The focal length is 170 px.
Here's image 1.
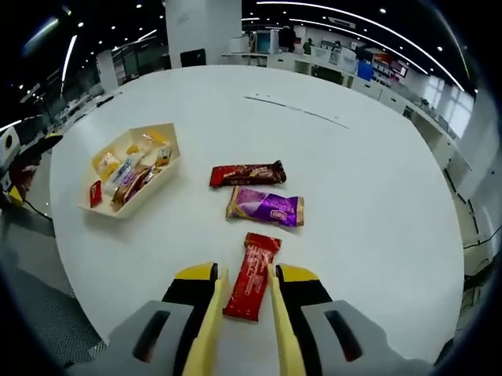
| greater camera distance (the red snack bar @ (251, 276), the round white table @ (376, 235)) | the round white table |
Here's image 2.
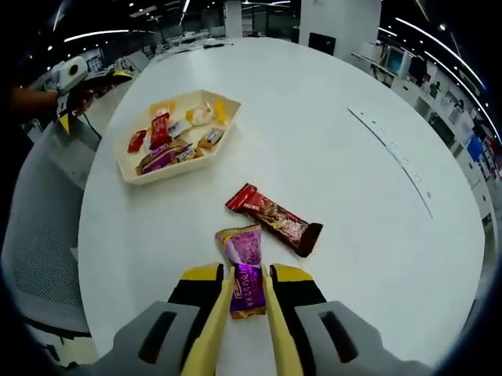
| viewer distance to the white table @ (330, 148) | 22.3 centimeters |
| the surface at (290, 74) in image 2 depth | 39.4 centimeters |
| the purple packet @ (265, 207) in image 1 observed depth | 17.8 centimeters |
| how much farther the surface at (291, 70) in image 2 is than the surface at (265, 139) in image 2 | 18.5 centimeters |
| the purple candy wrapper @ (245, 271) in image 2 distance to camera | 12.7 centimeters |
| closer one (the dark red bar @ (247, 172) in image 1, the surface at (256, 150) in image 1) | the dark red bar @ (247, 172) in image 1 |
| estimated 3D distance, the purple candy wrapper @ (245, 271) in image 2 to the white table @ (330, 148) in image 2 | 20.6 centimeters |
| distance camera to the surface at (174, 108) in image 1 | 38.6 centimeters |
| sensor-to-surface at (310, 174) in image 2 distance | 19.8 centimeters |
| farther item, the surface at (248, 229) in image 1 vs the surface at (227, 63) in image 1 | the surface at (227, 63) in image 1 |
